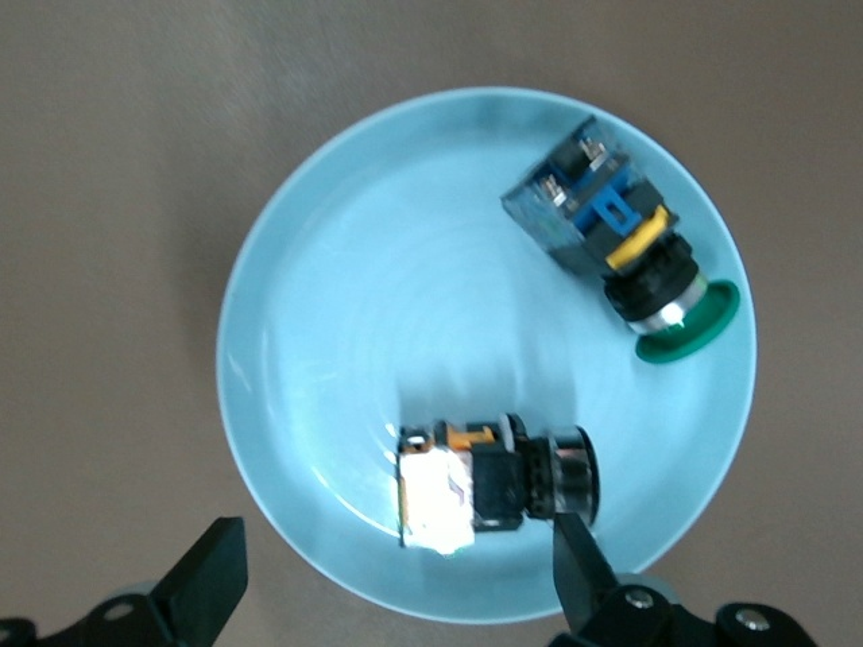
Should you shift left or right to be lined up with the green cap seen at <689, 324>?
Right, that's it.
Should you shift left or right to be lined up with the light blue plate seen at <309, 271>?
Left, that's it.
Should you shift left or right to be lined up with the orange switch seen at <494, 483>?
Right, that's it.
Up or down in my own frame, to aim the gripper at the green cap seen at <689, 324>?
Shift up.
